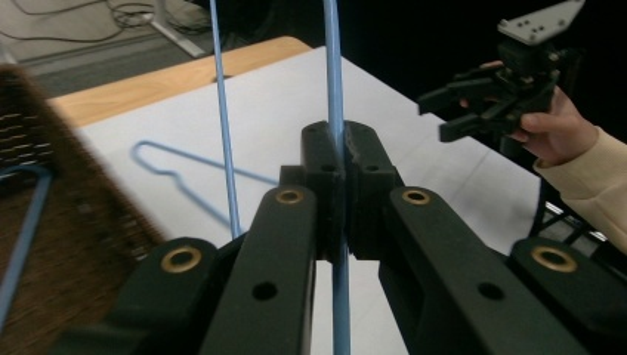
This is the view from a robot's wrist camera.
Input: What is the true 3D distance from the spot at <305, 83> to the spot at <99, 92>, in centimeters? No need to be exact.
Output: Straight line: 32 cm.
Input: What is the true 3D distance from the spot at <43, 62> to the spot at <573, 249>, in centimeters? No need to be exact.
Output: Straight line: 196 cm.
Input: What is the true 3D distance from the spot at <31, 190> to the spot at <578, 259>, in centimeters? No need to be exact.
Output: Straight line: 42 cm.
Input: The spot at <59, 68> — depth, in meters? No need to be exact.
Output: That's 1.45 m.
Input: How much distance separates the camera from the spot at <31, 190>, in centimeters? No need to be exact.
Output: Its depth is about 32 cm.
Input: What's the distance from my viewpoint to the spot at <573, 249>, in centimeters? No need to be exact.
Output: The camera is 6 cm from the spot at <573, 249>.
